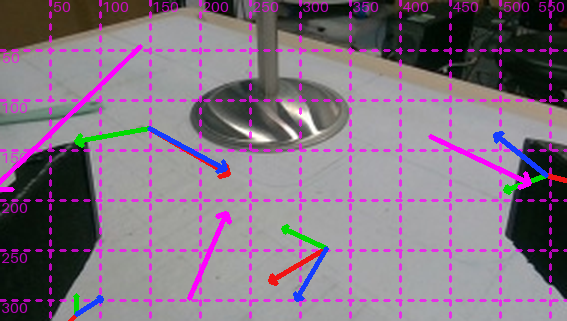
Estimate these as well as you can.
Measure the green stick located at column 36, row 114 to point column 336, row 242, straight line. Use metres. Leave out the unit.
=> 0.32
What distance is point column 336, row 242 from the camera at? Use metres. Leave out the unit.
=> 0.26
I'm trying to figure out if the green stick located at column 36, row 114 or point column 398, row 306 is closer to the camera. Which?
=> point column 398, row 306
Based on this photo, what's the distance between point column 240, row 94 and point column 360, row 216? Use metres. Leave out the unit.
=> 0.19
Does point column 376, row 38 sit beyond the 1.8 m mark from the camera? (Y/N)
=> Y
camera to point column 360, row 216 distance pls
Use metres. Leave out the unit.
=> 0.28
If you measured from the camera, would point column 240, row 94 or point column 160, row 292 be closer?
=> point column 160, row 292
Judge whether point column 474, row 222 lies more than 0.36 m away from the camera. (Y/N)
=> N
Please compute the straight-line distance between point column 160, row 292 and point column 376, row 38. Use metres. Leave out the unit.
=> 2.51
